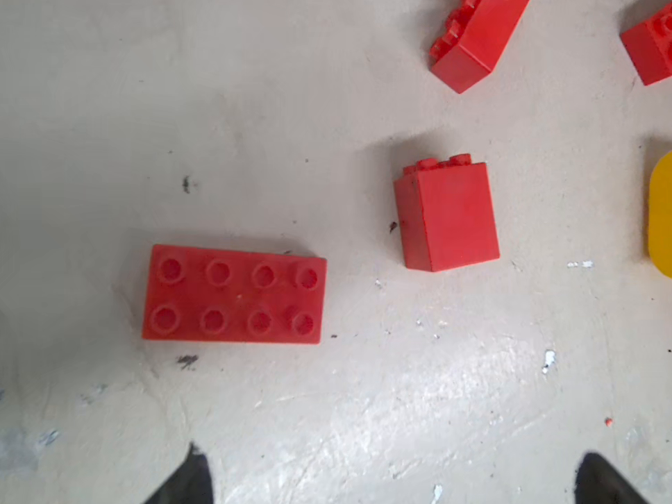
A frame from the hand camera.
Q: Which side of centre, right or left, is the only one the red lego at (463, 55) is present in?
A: Right.
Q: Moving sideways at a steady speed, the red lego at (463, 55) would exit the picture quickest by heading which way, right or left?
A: Right.
